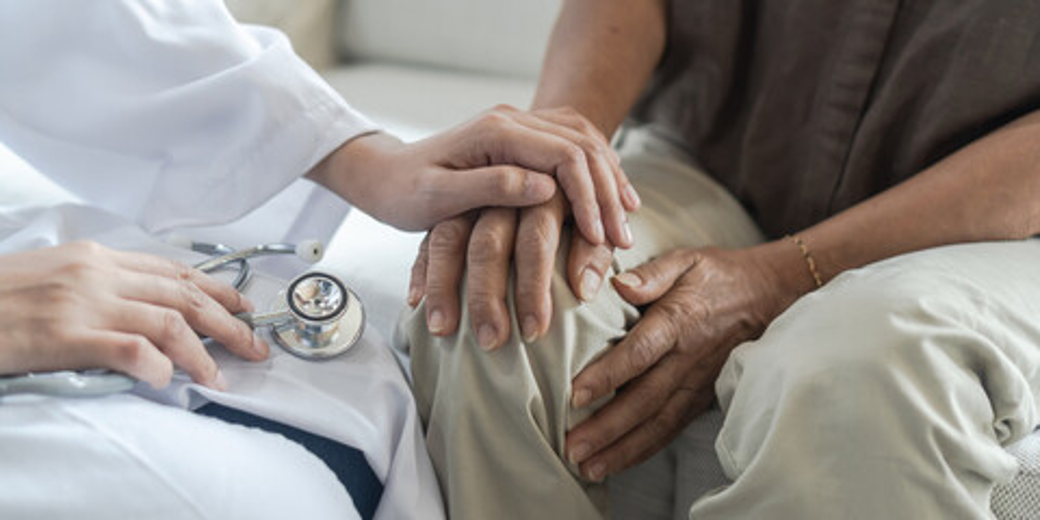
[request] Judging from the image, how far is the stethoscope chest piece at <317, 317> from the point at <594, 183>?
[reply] 6.5 inches
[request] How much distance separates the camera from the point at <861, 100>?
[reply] 33.8 inches
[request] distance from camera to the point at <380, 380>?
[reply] 29.2 inches
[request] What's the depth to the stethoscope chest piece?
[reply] 28.6 inches
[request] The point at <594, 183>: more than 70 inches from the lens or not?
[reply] no
